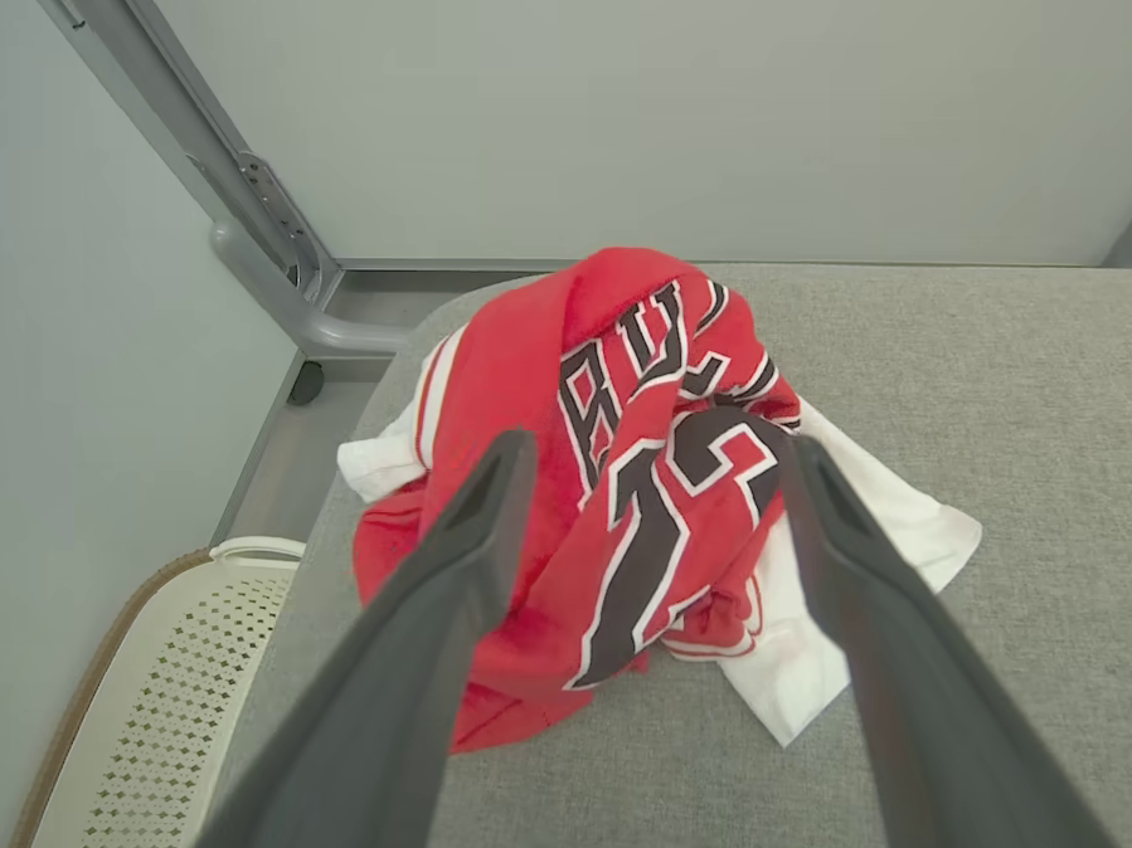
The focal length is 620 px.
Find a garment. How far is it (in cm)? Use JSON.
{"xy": [613, 360], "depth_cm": 18.2}
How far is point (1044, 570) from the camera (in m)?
0.220
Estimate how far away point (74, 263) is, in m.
0.451
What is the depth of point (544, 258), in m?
0.741
